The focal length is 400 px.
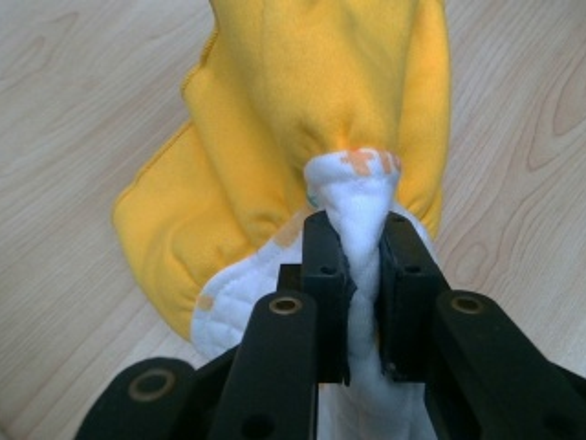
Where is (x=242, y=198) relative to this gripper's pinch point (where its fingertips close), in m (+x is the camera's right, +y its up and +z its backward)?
(-0.033, 0.014, -0.025)

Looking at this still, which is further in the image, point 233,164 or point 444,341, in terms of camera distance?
point 233,164

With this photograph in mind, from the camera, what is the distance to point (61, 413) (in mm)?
190

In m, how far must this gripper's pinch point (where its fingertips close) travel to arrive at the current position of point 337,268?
0.034

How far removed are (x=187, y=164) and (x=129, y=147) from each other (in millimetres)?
72

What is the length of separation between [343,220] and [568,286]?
17.4 cm

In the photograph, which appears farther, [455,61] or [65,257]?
[455,61]

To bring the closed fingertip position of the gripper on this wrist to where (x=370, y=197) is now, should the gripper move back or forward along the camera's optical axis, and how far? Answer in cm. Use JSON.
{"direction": "back", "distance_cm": 2.7}

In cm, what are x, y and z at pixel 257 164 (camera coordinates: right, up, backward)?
(-1.2, 1.9, -13.6)

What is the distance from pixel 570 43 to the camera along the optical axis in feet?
0.767

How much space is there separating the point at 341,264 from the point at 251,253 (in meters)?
0.067

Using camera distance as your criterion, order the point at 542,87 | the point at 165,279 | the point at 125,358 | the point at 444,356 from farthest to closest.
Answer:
the point at 542,87 > the point at 125,358 > the point at 165,279 > the point at 444,356

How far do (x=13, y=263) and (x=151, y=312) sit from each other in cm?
7.8

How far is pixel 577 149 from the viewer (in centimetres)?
21.5

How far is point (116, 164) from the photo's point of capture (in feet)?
0.729

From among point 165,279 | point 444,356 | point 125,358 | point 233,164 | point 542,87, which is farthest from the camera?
point 542,87

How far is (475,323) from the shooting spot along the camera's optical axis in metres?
0.065

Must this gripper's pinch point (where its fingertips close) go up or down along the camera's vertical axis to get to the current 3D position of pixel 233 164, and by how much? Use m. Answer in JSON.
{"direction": "up", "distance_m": 0.026}

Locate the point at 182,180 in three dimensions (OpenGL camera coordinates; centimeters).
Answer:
(-4.7, 1.7, -17.3)

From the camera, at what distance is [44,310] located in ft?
0.666

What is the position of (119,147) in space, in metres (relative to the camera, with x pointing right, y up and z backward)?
(-0.096, 0.040, -0.225)

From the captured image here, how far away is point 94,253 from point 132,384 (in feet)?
0.561

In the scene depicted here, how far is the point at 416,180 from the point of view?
13.0cm

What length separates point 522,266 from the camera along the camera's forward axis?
0.199 meters

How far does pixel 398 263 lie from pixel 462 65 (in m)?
0.201

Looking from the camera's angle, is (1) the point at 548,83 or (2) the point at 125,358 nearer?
(2) the point at 125,358

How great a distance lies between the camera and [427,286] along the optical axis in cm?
7.5
